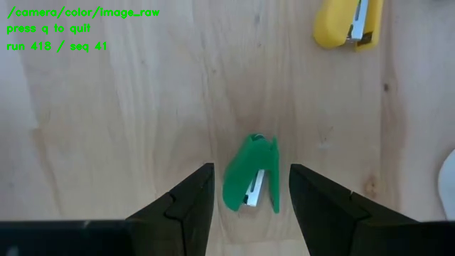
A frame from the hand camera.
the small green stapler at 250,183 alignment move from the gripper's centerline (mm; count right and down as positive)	1, 11
